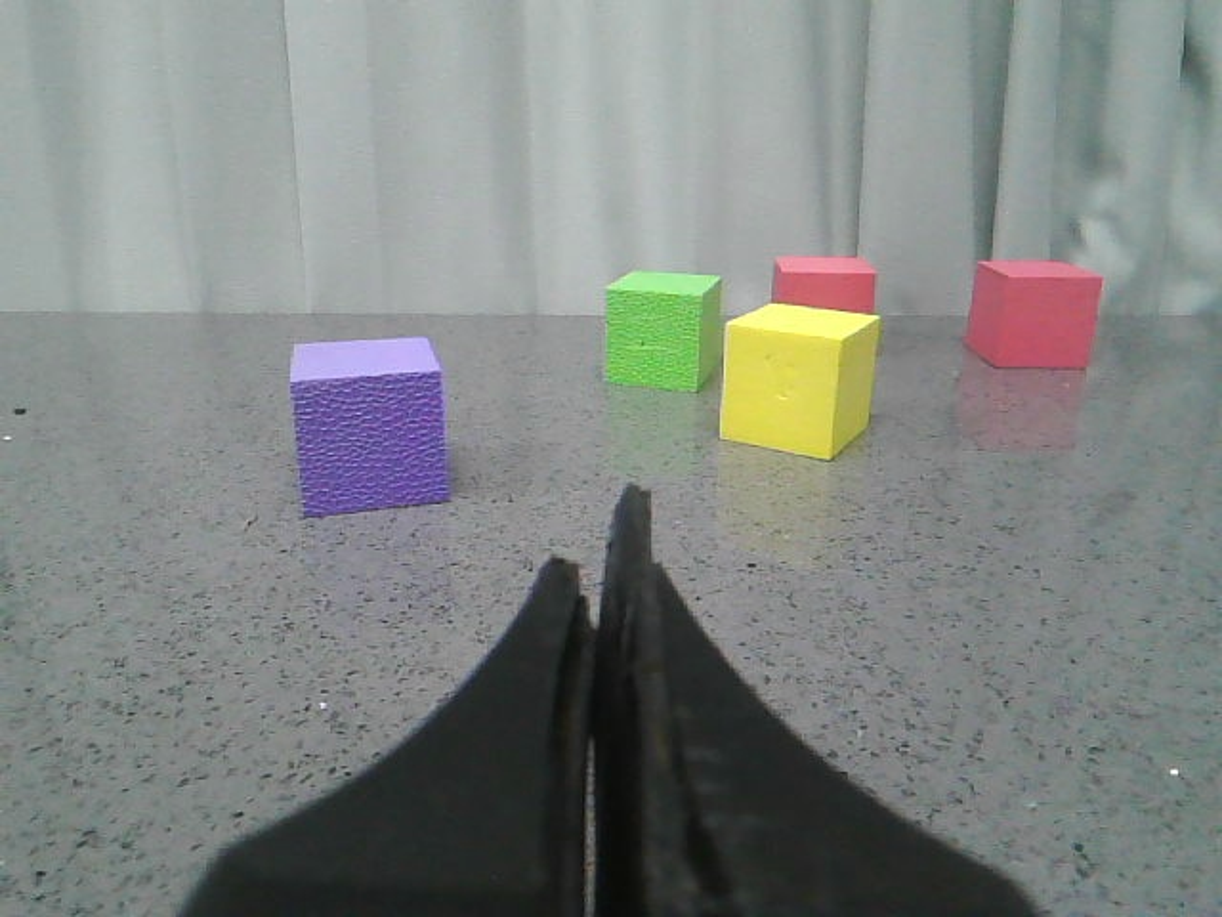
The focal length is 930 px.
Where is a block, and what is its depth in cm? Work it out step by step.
Location: (799, 362)
Endpoints: (725, 371), (870, 389)
Size in the image = sqrt((870 - 725)**2 + (389 - 371)**2) = 146 px
True size ~ 7.7 cm
Distance = focal length * true size / size in the image = 930 * 7.7 / 146 = 49.0 cm
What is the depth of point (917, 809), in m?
0.235
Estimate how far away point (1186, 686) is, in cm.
28.5
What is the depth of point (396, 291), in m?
0.744
